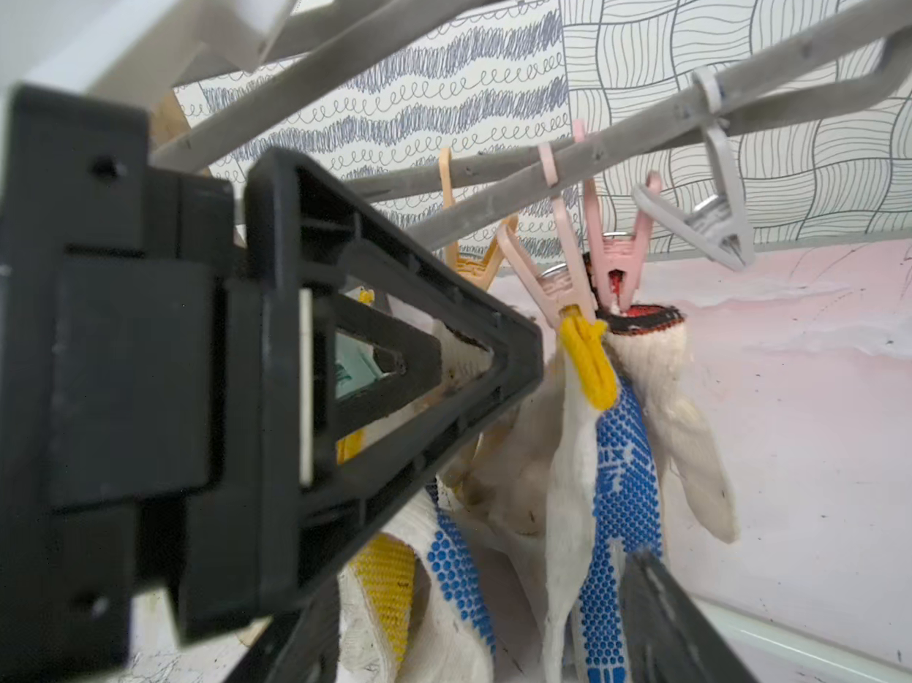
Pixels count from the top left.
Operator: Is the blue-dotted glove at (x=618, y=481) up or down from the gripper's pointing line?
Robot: down
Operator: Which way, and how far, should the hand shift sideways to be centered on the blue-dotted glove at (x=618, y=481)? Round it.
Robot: 6 cm to the right
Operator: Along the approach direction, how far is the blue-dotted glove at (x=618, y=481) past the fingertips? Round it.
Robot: 10 cm
